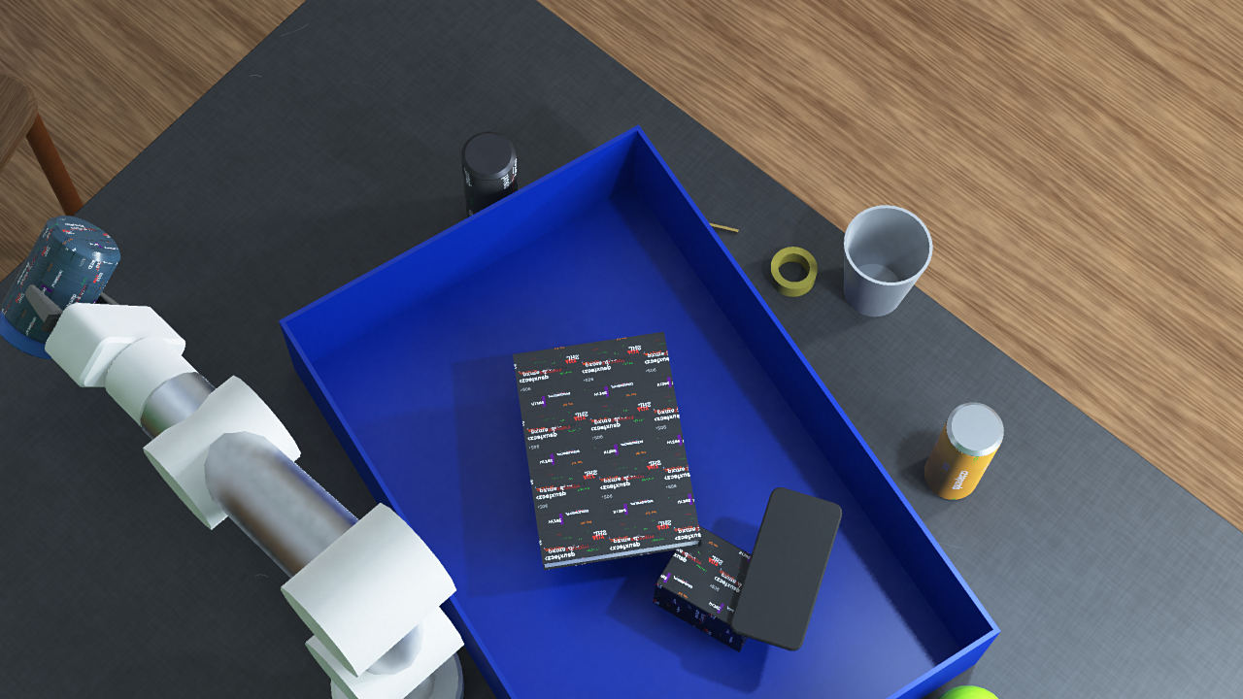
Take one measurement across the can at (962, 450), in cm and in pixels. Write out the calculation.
Physical size ≈ 5.2 cm
Endpoints: (938, 438), (989, 463)
Size in pixels = √((989 - 938)² + (463 - 438)²) = 57 px
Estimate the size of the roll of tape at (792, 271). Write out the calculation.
Physical size ≈ 4.7 cm
Endpoints: (770, 266), (815, 277)
Size in pixels = √((815 - 770)² + (277 - 266)²) = 46 px
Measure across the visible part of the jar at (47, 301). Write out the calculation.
Physical size ≈ 13.2 cm
Endpoints: (20, 350), (92, 224)
Size in pixels = √((92 - 20)² + (350 - 224)²) = 145 px
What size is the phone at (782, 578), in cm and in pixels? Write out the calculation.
Physical size ≈ 14.1 cm
Endpoints: (763, 642), (809, 496)
Size in pixels = √((809 - 763)² + (642 - 496)²) = 153 px
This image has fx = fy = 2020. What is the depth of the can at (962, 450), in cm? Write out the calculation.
Depth = focal length × physical size / size in pixels = 2020 × 5.2 / 57 = 184.3 cm
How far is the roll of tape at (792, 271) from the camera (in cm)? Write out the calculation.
Depth = focal length × physical size / size in pixels = 2020 × 4.7 / 46 = 206.4 cm
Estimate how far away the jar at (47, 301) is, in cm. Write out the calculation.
Depth = focal length × physical size / size in pixels = 2020 × 13.2 / 145 = 183.9 cm
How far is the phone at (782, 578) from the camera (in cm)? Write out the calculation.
Depth = focal length × physical size / size in pixels = 2020 × 14.1 / 153 = 186.2 cm
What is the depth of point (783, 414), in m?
1.999
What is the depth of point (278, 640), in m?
1.901
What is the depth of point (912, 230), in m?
1.988
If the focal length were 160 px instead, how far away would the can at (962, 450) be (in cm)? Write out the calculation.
Depth = focal length × physical size / size in pixels = 160 × 5.2 / 57 = 14.6 cm
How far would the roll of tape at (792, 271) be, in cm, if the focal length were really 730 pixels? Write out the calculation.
Depth = focal length × physical size / size in pixels = 730 × 4.7 / 46 = 74.6 cm
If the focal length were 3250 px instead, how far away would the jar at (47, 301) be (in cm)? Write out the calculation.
Depth = focal length × physical size / size in pixels = 3250 × 13.2 / 145 = 295.9 cm
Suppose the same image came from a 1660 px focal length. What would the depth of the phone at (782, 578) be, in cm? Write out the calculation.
Depth = focal length × physical size / size in pixels = 1660 × 14.1 / 153 = 153.0 cm
